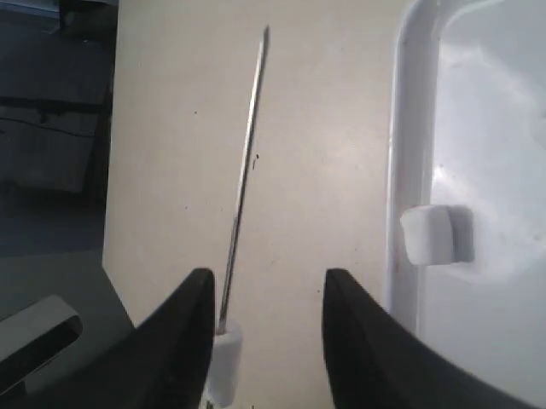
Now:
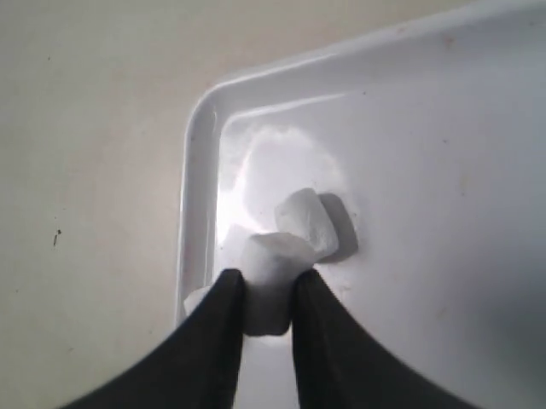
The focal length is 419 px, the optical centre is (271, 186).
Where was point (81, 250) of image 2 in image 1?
[279, 174]
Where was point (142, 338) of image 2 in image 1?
[345, 257]
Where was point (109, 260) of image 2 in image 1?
[307, 182]
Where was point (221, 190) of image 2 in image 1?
[442, 101]
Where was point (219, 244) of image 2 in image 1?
[439, 163]
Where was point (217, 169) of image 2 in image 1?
[437, 78]
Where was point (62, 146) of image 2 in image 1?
[256, 75]
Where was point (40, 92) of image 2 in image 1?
[232, 25]
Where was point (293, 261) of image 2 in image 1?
moved
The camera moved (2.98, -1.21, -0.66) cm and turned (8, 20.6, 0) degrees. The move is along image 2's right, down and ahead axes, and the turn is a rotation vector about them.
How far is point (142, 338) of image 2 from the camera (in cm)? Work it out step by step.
In image 1: (345, 257)
Lens distortion: small
Corrected for the turn = (345, 257) rotated by (-8, -20.6, 0) degrees = (192, 320)
Disparity in x = 192 - 142 = 50 px
Pixels from centre = 192 - 271 = -79 px
Depth = (focal length × move right - pixels from centre × move ahead) / disparity = (419 × 2.98 - (-79) × (-0.66)) / 50 = (1248.62 - 52.14) / 50 = 1196.48 / 50 = 23.9 cm
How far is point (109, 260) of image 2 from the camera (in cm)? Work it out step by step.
In image 1: (307, 182)
Lens distortion: small
Corrected for the turn = (307, 182) rotated by (-8, -20.6, 0) degrees = (153, 242)
Disparity in x = 153 - 109 = 44 px
Pixels from centre = 153 - 271 = -118 px
Depth = (focal length × move right - pixels from centre × move ahead) / disparity = (419 × 2.98 - (-118) × (-0.66)) / 44 = (1248.62 - 77.88) / 44 = 1170.74 / 44 = 26.6 cm
